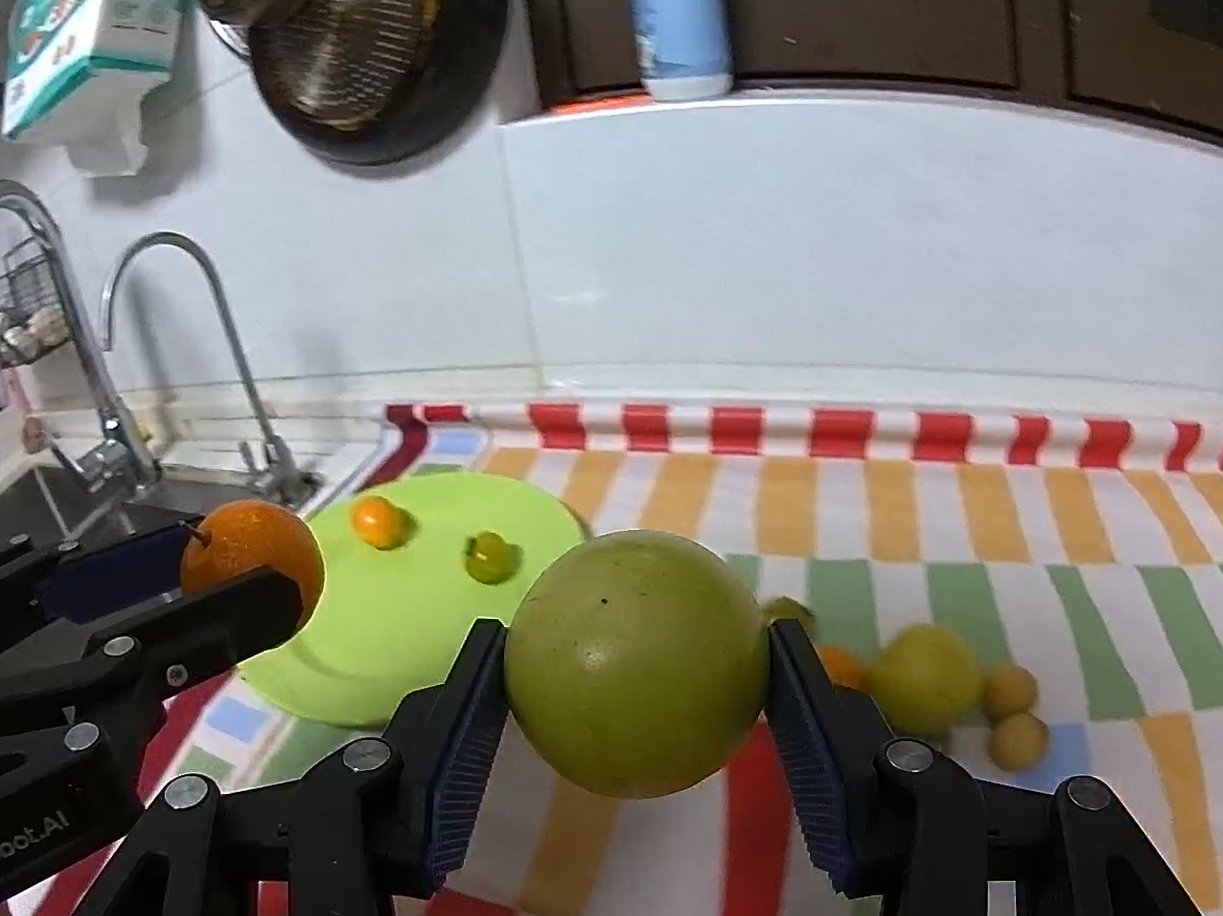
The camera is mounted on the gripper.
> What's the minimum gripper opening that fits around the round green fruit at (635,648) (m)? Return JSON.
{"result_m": 0.044}
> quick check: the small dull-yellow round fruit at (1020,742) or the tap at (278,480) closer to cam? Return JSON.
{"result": "small dull-yellow round fruit"}
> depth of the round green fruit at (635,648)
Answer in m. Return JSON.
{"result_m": 0.093}
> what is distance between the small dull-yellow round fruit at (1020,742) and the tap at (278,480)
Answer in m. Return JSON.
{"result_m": 0.543}
